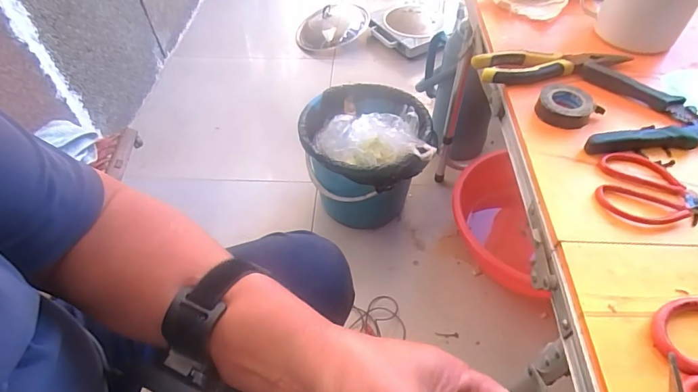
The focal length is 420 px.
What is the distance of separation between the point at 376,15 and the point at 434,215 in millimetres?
903

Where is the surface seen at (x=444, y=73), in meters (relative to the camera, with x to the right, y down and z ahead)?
(0.228, -0.292, 0.988)

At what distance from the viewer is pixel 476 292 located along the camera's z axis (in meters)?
0.91

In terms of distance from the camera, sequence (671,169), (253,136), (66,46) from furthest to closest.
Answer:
(253,136) → (66,46) → (671,169)

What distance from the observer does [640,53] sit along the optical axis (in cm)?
52.4

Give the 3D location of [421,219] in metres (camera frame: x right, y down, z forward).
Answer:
(0.184, 0.061, 1.049)

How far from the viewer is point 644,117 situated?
0.45m

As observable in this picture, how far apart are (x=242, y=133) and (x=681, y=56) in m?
1.07

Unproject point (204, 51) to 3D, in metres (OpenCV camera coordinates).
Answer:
(-0.568, -0.570, 1.634)

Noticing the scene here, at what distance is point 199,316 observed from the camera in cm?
26.1

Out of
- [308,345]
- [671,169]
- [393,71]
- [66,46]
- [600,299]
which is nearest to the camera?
[308,345]

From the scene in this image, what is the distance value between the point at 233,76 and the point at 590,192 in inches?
55.87

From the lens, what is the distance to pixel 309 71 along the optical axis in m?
1.60

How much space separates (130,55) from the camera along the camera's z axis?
1292mm

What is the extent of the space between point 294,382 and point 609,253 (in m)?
0.27

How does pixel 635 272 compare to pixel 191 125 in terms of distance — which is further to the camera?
pixel 191 125

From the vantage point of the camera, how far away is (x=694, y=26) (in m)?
0.54

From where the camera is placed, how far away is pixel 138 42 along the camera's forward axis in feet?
4.43

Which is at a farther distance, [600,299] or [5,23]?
[5,23]

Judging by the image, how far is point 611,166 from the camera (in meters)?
0.40

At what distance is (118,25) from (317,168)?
85.4 centimetres

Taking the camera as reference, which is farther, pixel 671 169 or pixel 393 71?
pixel 393 71

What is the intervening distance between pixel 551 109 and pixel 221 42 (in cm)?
157.7
